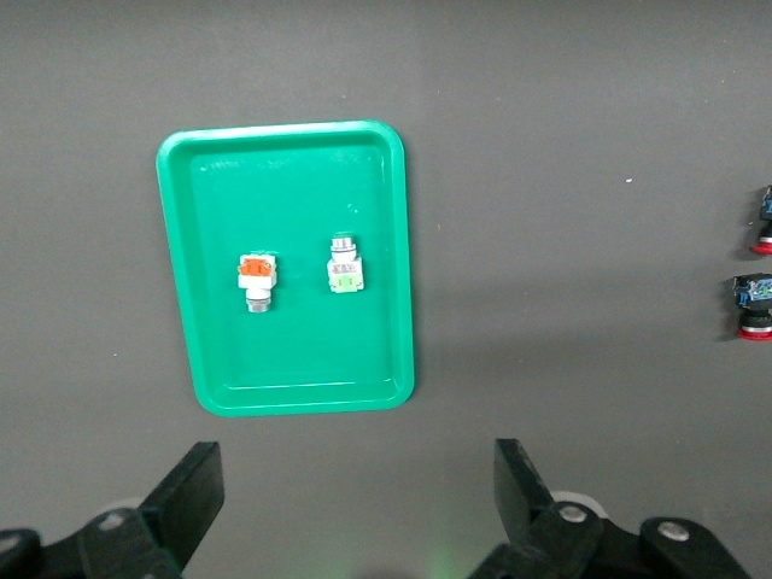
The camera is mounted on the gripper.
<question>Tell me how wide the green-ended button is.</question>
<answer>0.036 m</answer>
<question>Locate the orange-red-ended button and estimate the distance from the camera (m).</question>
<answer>(256, 278), 0.523 m</answer>
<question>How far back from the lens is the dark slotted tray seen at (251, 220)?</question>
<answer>I can't spot any dark slotted tray.</answer>
